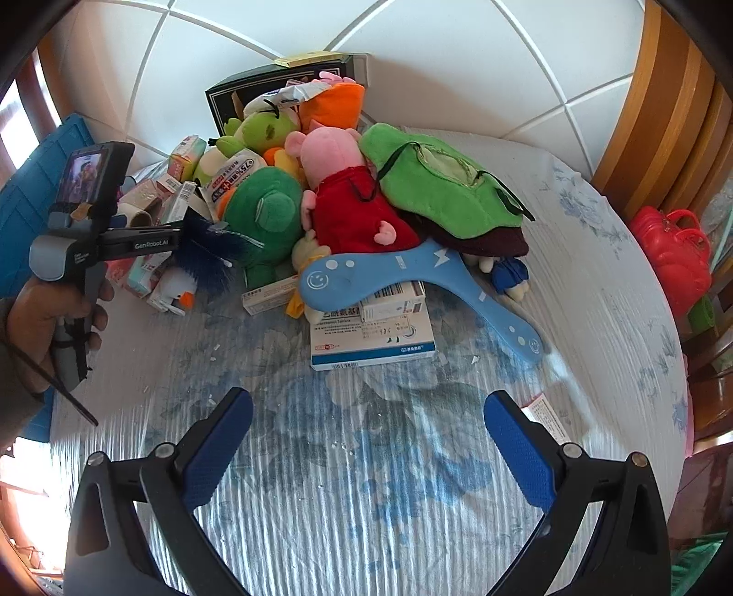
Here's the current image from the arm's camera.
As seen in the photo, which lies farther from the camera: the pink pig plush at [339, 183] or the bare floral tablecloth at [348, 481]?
The pink pig plush.
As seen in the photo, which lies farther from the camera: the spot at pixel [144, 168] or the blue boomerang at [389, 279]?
The spot at pixel [144, 168].
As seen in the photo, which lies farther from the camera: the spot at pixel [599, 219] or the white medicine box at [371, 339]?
The spot at pixel [599, 219].
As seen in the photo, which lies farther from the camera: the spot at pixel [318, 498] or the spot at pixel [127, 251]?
The spot at pixel [318, 498].
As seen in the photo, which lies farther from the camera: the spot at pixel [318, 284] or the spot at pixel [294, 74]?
The spot at pixel [294, 74].
